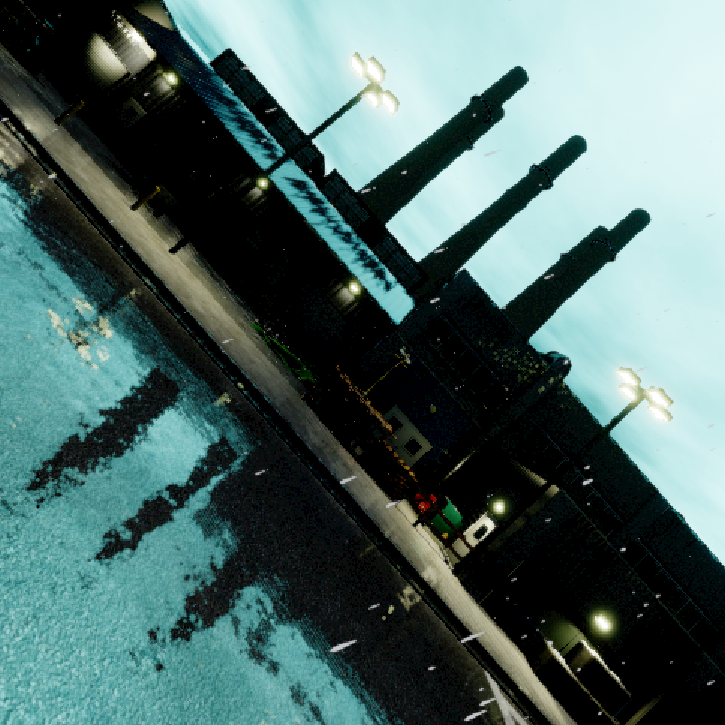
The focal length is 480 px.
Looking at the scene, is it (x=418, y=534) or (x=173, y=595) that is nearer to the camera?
(x=173, y=595)

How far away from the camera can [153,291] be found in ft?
40.3

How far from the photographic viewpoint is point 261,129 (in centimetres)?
3149

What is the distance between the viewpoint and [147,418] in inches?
278

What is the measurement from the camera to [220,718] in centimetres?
429

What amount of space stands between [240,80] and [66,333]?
116 feet

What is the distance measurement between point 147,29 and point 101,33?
2.90 metres

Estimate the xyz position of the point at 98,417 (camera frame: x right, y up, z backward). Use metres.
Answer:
(-3.20, -0.63, -5.99)

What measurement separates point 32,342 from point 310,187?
28037 millimetres

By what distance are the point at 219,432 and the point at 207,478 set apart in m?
1.89

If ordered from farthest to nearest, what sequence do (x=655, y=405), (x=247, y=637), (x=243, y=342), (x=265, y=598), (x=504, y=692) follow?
(x=655, y=405) > (x=243, y=342) > (x=504, y=692) > (x=265, y=598) > (x=247, y=637)

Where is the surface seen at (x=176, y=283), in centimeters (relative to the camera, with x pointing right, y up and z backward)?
(-544, 236, -1406)

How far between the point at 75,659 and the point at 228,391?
8.24 meters

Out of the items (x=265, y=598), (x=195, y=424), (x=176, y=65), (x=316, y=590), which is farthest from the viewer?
(x=176, y=65)

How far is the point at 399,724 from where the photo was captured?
6.87 meters

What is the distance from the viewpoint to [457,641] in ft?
41.6

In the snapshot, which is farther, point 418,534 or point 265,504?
point 418,534

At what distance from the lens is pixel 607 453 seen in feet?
85.7

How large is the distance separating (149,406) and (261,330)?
15161 mm

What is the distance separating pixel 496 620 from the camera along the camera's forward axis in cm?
1801

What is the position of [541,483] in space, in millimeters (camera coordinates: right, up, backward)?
(7217, -4764, -19479)

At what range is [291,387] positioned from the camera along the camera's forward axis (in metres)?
18.0
